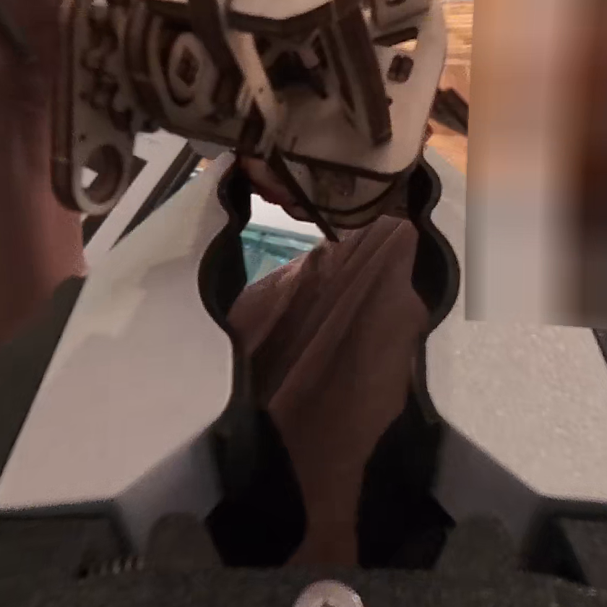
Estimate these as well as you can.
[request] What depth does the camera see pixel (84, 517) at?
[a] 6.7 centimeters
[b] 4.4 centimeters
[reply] [a]
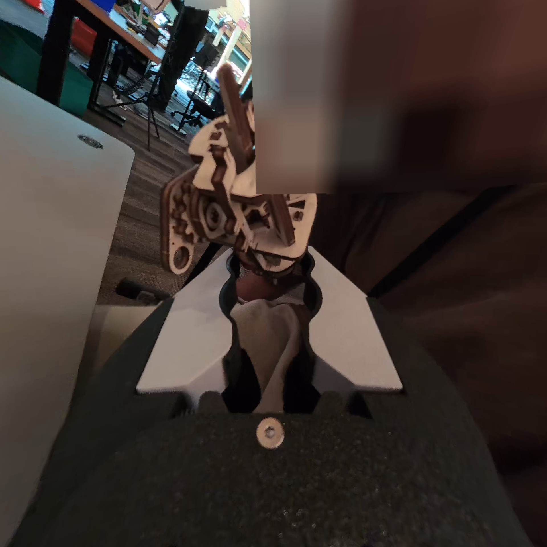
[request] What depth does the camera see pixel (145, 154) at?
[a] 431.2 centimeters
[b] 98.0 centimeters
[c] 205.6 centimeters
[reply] [c]
